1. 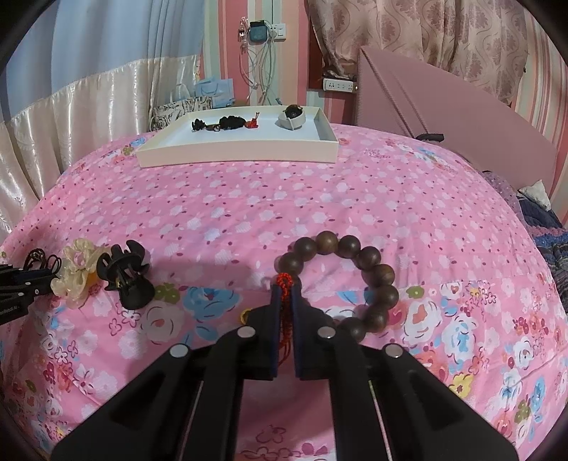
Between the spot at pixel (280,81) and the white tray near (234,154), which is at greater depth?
spot at pixel (280,81)
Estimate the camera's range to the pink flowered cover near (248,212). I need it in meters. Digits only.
0.220
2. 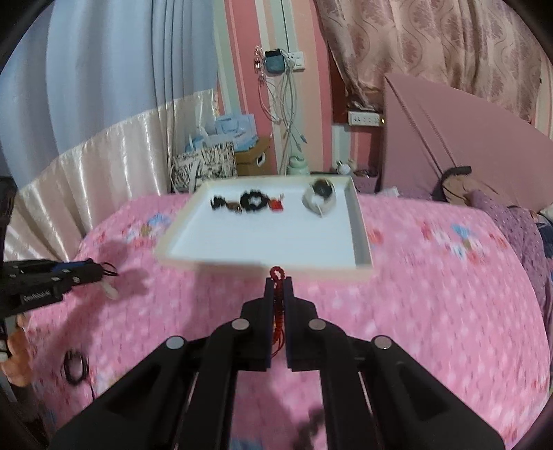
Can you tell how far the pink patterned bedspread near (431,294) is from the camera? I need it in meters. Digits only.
0.218
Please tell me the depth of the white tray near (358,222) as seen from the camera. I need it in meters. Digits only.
0.322
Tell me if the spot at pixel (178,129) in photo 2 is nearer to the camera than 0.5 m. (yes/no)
no
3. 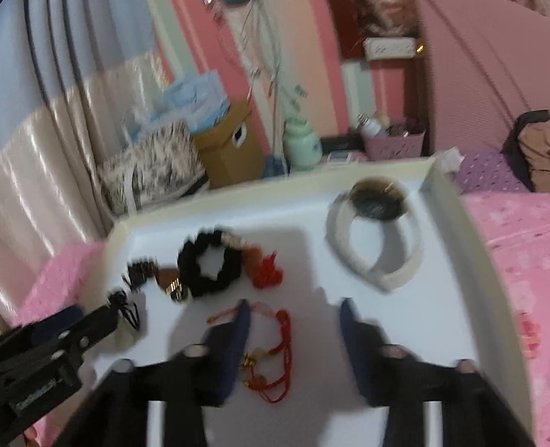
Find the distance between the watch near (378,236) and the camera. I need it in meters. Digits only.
0.177
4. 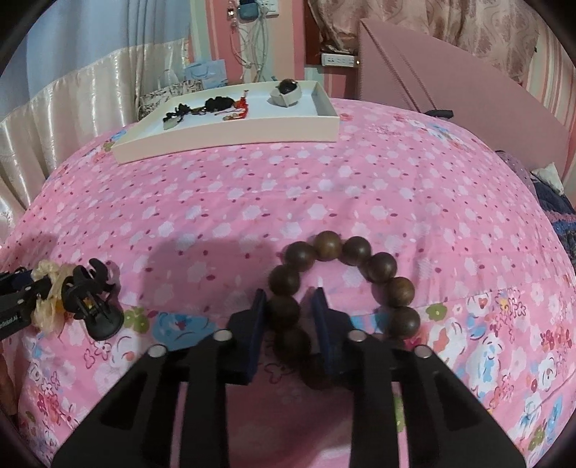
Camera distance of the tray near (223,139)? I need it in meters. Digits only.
0.247
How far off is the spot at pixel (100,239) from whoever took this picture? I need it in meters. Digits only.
0.161
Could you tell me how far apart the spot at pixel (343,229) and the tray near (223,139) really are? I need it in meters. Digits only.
0.188
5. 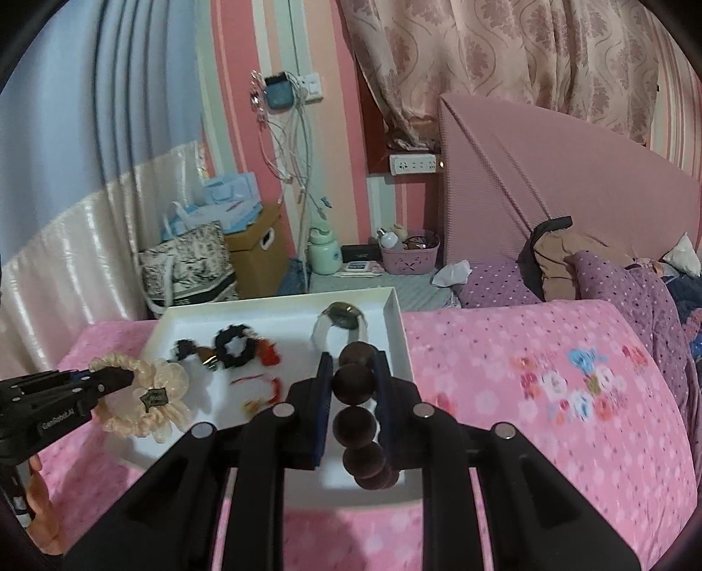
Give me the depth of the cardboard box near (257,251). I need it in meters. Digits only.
0.747
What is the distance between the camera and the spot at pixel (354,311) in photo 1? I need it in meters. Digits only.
0.142
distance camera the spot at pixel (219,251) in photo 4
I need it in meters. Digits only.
0.150
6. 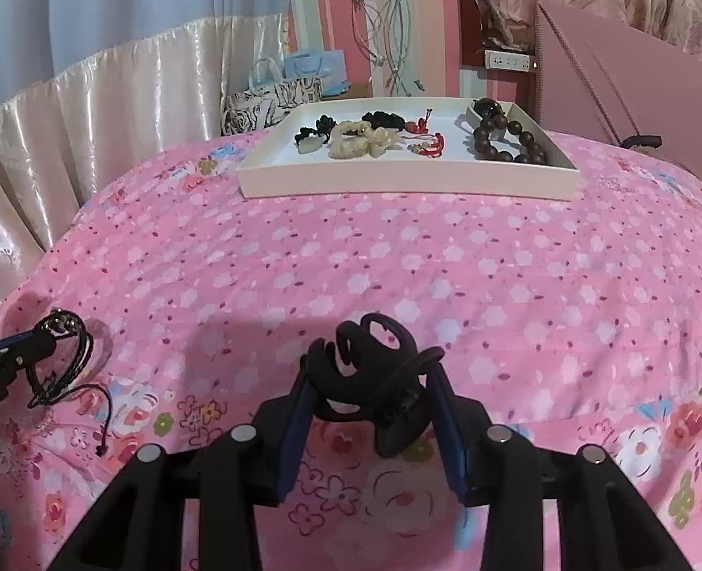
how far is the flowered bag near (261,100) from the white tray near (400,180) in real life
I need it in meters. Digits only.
0.557
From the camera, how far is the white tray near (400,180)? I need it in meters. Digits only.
0.280
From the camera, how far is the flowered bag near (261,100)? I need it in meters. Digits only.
0.652
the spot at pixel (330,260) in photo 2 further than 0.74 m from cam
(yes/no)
no
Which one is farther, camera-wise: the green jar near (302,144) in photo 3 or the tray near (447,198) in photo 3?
green jar
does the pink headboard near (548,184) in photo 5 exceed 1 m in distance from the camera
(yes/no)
no
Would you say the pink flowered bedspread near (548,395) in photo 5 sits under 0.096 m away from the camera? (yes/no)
no
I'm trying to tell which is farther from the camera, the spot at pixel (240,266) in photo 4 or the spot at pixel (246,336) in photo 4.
spot at pixel (240,266) in photo 4
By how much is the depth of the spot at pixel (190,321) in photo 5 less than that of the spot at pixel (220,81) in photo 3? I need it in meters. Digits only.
0.360
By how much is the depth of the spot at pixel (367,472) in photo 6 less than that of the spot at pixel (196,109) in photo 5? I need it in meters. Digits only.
0.532
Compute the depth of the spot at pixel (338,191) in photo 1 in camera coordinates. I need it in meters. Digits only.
0.248
